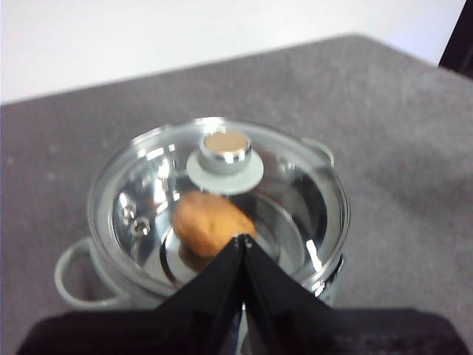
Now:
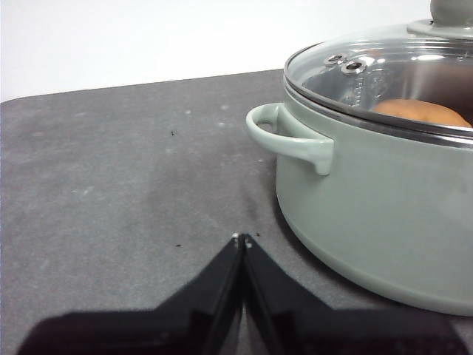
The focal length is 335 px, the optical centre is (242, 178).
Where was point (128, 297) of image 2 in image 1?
out of view
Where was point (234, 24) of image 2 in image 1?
[51, 42]
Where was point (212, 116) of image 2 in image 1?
[40, 165]
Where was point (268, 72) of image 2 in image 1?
[100, 87]
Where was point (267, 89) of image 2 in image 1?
[100, 117]
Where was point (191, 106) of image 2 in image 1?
[13, 151]
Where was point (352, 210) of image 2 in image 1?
hidden
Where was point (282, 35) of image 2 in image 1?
[109, 48]
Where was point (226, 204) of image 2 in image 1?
hidden
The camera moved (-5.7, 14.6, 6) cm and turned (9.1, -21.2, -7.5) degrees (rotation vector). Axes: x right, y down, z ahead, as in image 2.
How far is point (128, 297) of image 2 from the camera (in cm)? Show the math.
Match in image 1: out of view, so can't triangulate
Depth ≈ 25.5 cm
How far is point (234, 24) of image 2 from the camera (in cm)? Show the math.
Match in image 1: (51, 42)
Lens distortion: small
With the camera's turn undone = (51, 42) rotated by (-9.1, 21.2, 7.5) degrees = (210, 100)
Parallax in y = 100 - 24 = 76 px
Pixels from centre = 100 - 178 = -78 px
Depth = (focal length × move down - pixels from centre × move ahead) / parallax = (335 × 14.6 - (-78) × 6) / 76 = (4891 - (-468)) / 76 = 5359 / 76 = 70.5 cm
